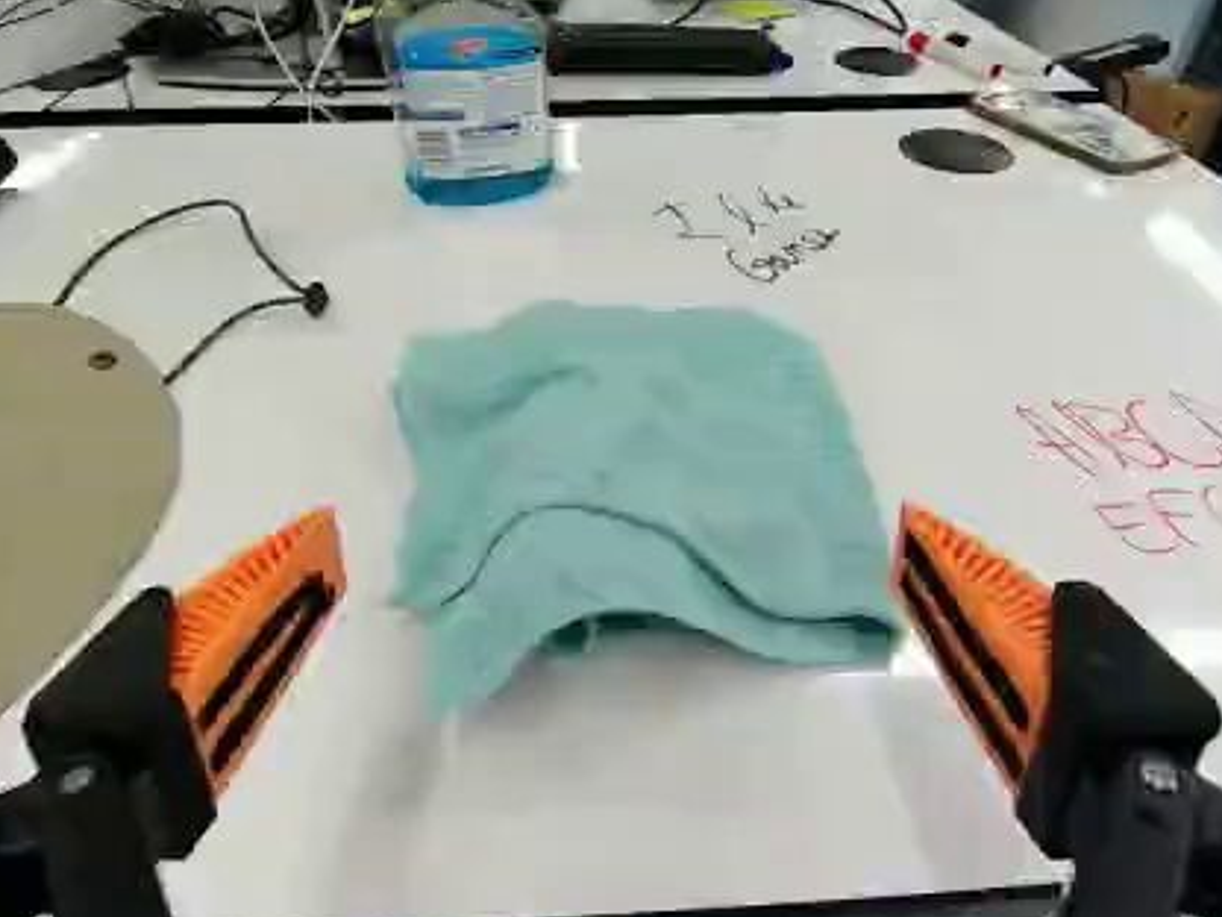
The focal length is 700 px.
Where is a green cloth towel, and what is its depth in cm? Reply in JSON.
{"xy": [624, 462], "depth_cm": 26.4}
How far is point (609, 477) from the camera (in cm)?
25.6
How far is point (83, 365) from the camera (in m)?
0.32
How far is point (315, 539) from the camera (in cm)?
17.3
